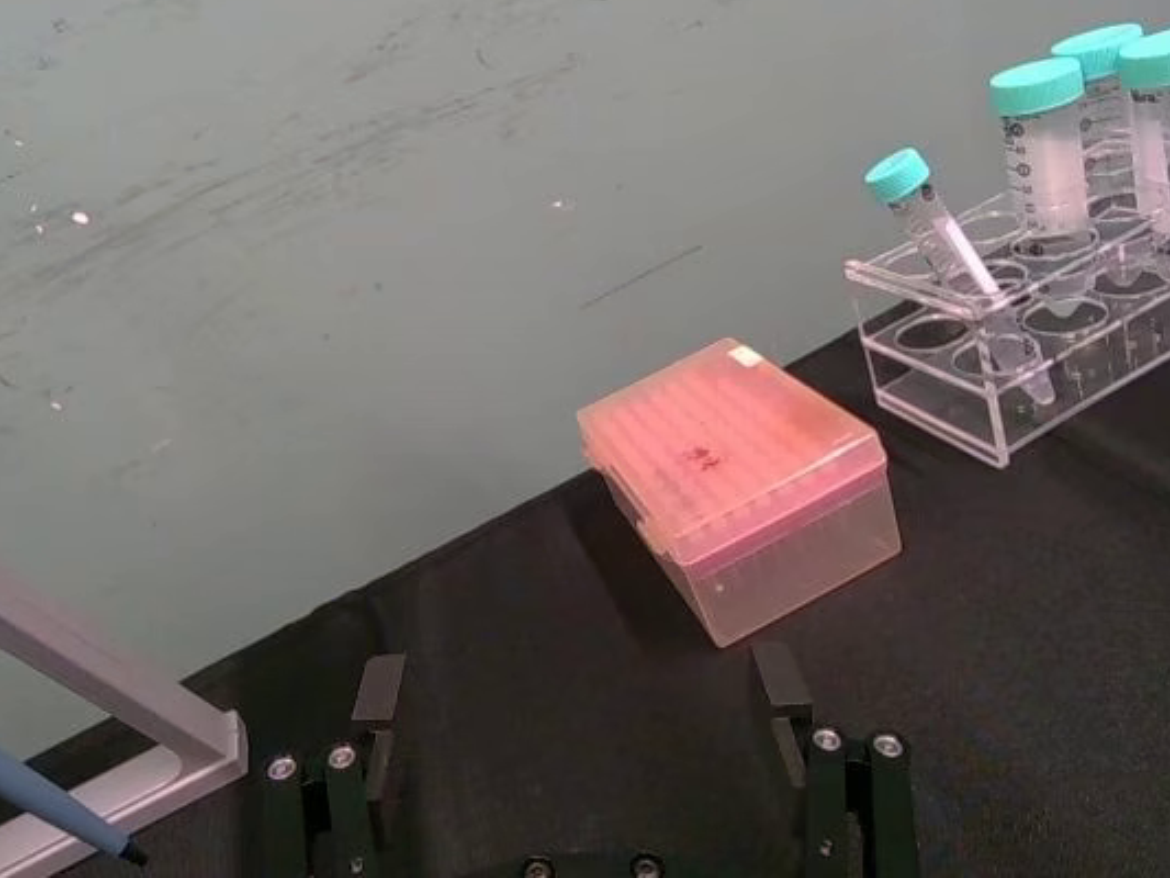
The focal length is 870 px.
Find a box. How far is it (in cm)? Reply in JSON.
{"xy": [740, 516], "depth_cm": 30.0}
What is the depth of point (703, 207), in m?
0.745
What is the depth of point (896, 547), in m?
0.322
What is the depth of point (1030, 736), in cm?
24.7
